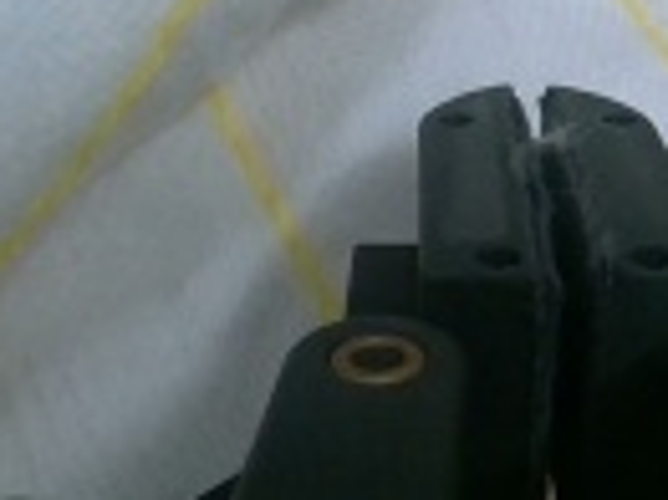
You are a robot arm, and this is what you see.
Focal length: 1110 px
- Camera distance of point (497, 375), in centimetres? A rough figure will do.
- 8 cm
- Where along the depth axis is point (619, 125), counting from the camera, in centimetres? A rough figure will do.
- 9 cm
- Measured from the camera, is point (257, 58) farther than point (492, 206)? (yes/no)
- yes
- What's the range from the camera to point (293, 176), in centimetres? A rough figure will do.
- 11 cm
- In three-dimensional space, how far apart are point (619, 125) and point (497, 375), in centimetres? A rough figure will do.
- 3 cm
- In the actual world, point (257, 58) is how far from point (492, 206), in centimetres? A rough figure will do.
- 4 cm
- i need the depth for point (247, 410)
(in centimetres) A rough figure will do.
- 11 cm
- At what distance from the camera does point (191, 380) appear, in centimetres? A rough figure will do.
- 11 cm
